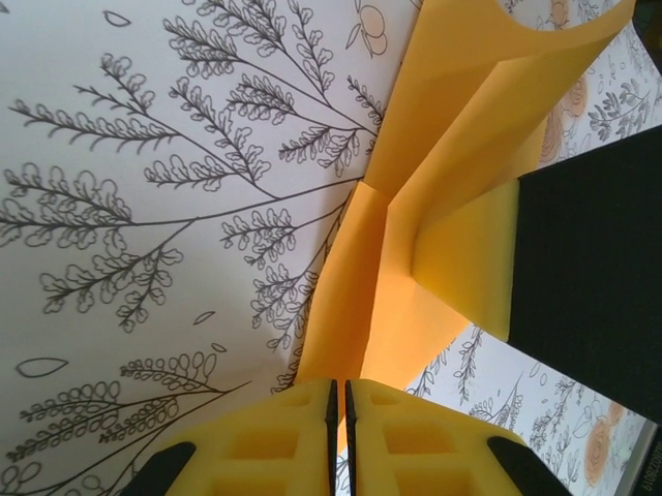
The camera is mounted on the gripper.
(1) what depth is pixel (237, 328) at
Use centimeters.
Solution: 9.3 cm
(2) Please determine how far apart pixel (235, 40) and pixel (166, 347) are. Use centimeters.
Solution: 6.8 cm
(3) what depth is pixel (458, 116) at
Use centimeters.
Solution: 11.6 cm
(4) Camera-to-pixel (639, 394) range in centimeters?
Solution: 7.2 cm
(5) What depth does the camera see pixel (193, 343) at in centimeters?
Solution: 8.6 cm
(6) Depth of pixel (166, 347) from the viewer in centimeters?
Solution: 8.3 cm
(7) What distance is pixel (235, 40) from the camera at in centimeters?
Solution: 8.9 cm
